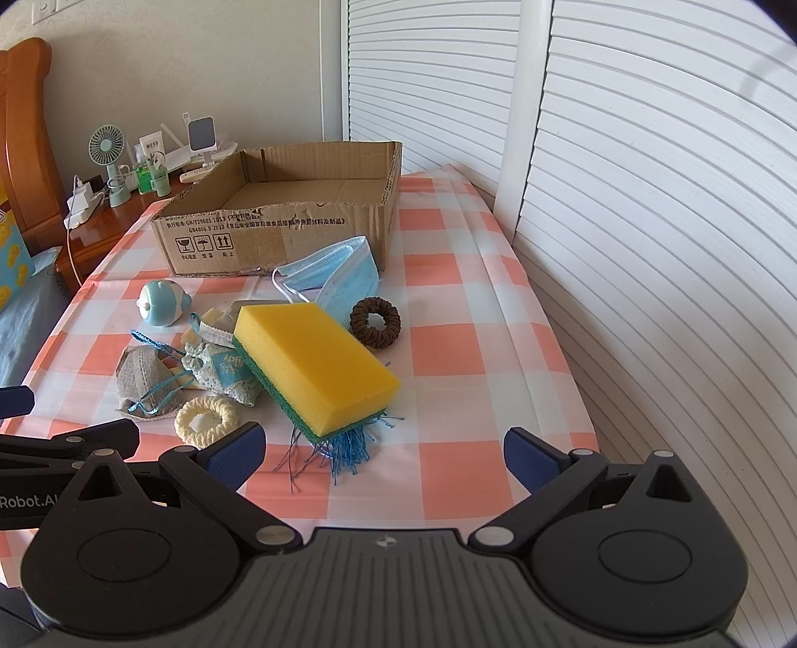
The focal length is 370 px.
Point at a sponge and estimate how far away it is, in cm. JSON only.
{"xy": [314, 364], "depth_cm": 21.5}
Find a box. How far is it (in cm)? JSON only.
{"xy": [279, 240], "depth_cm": 34.0}
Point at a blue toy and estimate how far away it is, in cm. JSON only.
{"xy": [161, 303], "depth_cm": 29.8}
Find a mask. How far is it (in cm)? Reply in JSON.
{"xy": [334, 279], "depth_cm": 30.9}
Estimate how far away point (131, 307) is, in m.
0.347
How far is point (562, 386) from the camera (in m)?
0.272
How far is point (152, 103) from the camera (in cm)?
72.1
